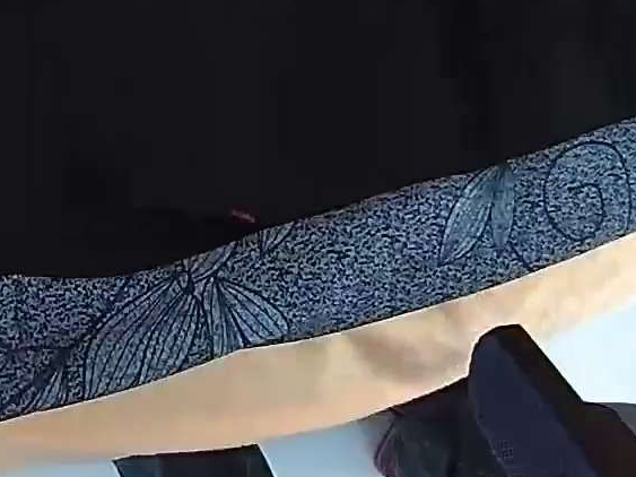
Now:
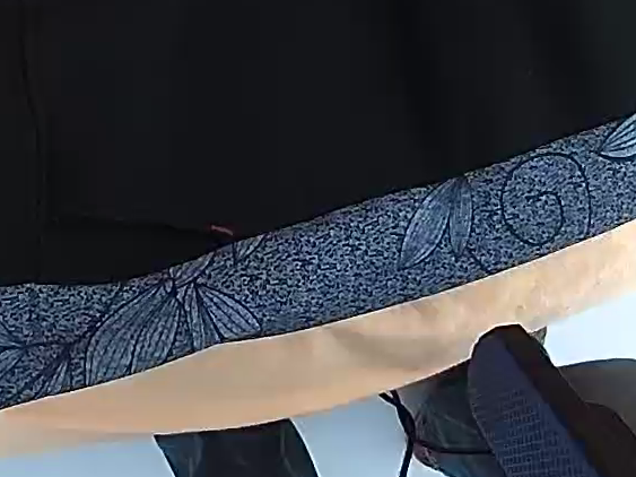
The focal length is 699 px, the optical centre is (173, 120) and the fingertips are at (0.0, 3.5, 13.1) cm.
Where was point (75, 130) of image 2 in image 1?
[77, 95]
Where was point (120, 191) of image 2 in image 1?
[129, 167]
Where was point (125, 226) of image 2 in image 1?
[133, 211]
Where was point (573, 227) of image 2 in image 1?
[613, 222]
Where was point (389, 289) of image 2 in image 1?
[427, 288]
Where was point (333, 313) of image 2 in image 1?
[367, 314]
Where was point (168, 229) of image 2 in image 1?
[181, 215]
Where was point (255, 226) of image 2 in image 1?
[282, 214]
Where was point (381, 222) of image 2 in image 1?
[421, 211]
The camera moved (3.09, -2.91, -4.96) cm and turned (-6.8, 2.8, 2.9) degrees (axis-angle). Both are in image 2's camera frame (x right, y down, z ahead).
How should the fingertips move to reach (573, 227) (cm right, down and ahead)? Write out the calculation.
In image 1: (613, 222)
Lens distortion: too large to triangulate
Depth by eye: about 30.2 cm
Right of the camera: about 19.8 cm
Down from the camera: about 5.3 cm
Offset = (right, down, depth) - fingertips = (19.8, 5.3, 30.2) - (0.0, 3.5, 13.1) = (19.8, 1.8, 17.1) cm
Between the fingers? no
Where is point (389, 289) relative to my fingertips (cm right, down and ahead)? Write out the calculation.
In image 1: (427, 288)
Lens distortion: too large to triangulate
Depth by eye: about 30.5 cm
Right of the camera: about 9.9 cm
Down from the camera: about 7.8 cm
Offset = (right, down, depth) - fingertips = (9.9, 7.8, 30.5) - (0.0, 3.5, 13.1) = (9.9, 4.3, 17.4) cm
Between the fingers? no
